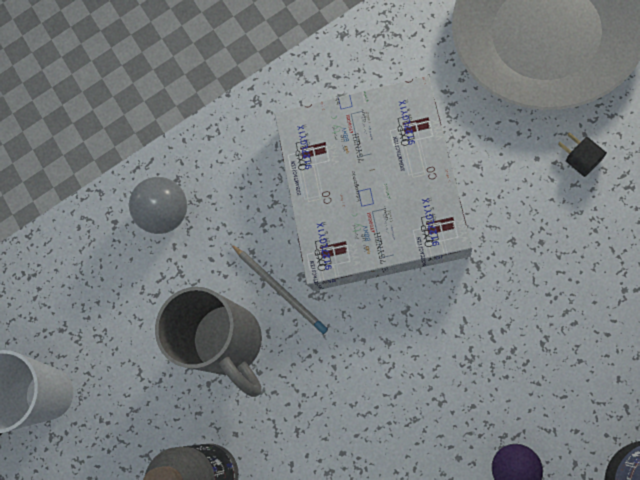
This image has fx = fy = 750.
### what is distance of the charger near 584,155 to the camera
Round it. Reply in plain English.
Looking through the camera, the charger near 584,155 is about 0.69 m away.

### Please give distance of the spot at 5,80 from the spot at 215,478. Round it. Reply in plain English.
The Euclidean distance from the spot at 5,80 to the spot at 215,478 measures 1.38 m.

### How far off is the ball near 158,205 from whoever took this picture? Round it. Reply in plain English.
Looking through the camera, the ball near 158,205 is about 0.71 m away.

